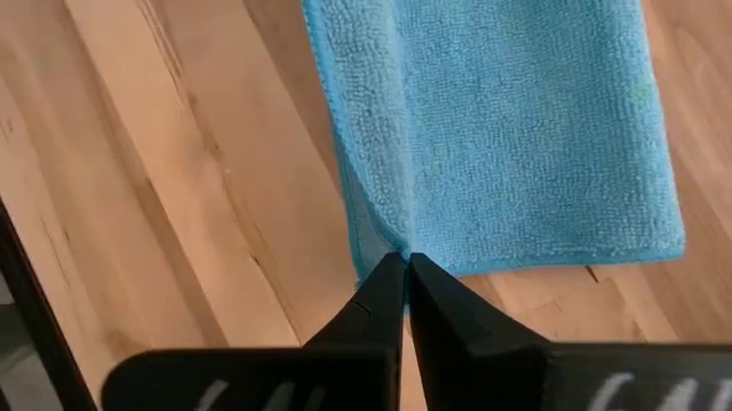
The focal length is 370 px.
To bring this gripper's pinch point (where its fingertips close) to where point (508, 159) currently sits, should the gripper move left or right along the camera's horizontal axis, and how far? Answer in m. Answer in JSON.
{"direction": "right", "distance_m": 0.046}

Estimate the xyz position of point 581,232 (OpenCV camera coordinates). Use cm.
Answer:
(8.4, 1.0, 14.6)

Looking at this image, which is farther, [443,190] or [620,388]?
[443,190]

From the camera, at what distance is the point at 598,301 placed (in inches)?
6.01

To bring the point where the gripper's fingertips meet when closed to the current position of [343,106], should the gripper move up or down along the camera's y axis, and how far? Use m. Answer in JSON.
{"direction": "up", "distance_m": 0.055}

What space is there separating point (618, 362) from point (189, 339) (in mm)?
205

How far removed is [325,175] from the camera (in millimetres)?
174

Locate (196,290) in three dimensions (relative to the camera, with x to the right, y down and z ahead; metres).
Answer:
(-0.090, 0.043, 0.191)

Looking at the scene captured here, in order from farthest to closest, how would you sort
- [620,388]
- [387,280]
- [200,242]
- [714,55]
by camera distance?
[200,242], [714,55], [387,280], [620,388]

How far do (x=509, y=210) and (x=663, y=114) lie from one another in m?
0.071

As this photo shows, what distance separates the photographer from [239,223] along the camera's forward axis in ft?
0.604

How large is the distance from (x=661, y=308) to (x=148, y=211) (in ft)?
0.798

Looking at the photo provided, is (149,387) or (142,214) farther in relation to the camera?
(142,214)

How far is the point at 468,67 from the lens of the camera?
0.508 ft

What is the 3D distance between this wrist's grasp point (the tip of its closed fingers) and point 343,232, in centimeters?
6.9

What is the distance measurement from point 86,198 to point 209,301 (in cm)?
9.3

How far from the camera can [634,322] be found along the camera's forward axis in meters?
0.151

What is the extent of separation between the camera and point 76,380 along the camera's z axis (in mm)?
209

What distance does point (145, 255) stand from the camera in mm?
197

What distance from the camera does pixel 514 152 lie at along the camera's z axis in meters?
0.152

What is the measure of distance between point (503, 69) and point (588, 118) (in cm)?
3.9

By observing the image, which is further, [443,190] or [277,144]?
[277,144]

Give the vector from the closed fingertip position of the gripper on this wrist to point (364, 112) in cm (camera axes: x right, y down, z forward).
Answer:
(-1.3, -5.3, 2.7)

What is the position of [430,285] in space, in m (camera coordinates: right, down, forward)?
(0.013, 0.018, 0.082)

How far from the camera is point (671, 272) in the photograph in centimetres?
14.7

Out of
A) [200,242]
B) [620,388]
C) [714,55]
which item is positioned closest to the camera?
[620,388]
